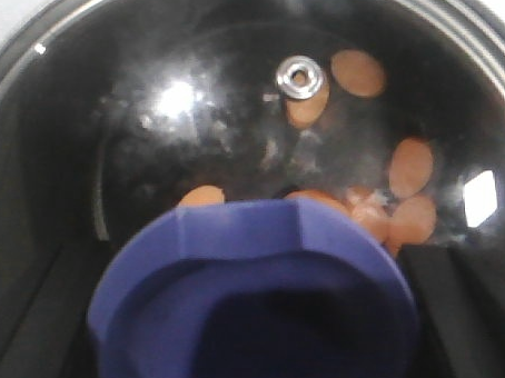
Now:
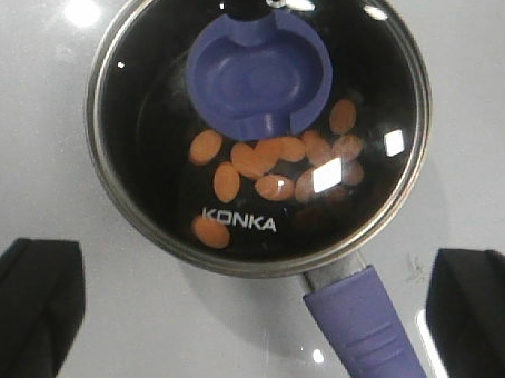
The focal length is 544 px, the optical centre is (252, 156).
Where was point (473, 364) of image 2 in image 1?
on the gripper
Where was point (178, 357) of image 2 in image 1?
out of view
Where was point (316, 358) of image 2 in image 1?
out of view
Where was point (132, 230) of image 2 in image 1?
hidden
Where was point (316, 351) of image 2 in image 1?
out of view
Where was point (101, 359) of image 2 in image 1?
out of view
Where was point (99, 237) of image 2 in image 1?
hidden
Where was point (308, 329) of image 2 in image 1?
out of view
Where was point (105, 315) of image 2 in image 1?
out of view
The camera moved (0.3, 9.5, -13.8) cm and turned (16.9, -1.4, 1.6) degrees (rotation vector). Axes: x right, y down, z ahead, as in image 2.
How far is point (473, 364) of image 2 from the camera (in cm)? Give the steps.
Same point in image 1: it moves with the camera, so can't triangulate
Estimated depth ≈ 8.6 cm
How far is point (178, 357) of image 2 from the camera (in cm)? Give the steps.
Same point in image 1: out of view, so can't triangulate
Estimated depth ≈ 33.7 cm
